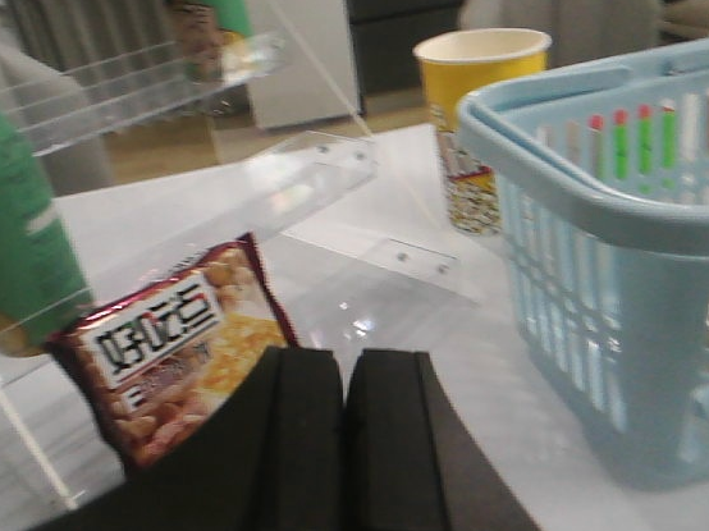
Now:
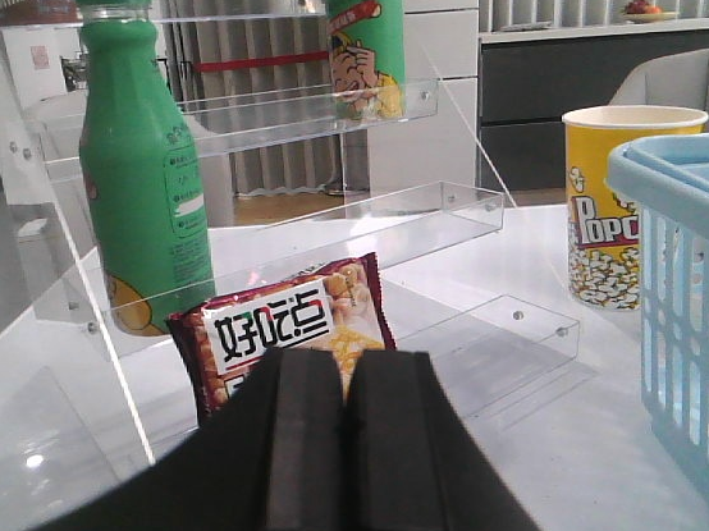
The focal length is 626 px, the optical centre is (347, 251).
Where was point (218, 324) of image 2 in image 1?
[99, 340]
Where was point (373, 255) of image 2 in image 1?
[250, 235]
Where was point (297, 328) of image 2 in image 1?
[184, 325]
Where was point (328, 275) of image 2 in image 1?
[206, 267]
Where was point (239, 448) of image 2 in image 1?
on the gripper
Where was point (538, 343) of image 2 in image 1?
[424, 282]
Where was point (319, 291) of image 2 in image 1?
[200, 284]
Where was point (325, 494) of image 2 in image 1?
on the gripper
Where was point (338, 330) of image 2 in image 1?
[227, 318]
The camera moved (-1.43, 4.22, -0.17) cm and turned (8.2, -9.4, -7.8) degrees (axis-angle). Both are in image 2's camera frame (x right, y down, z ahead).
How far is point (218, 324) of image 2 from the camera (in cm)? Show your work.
Same point in image 1: (99, 340)
Lens distortion: small
Without the rotation = (99, 340) rotated by (-8.2, 9.4, 7.8) degrees = (191, 399)
Parallax in y = 399 - 324 = 75 px
Pixels from centre = 399 - 251 = 148 px
Depth = (focal length * move down - pixels from centre * move ahead) / parallax = (626 * 4.22 - 148 * (-0.17)) / 75 = (2641.72 - (-25.16)) / 75 = 2666.88 / 75 = 35.6 cm
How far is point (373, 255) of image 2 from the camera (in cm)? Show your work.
Same point in image 1: (250, 235)
Lens distortion: small
Without the rotation = (250, 235) rotated by (-8.2, 9.4, 7.8) degrees = (350, 319)
Parallax in y = 319 - 255 = 64 px
Pixels from centre = 319 - 251 = 68 px
Depth = (focal length * move down - pixels from centre * move ahead) / parallax = (626 * 4.22 - 68 * (-0.17)) / 64 = (2641.72 - (-11.56)) / 64 = 2653.28 / 64 = 41.5 cm
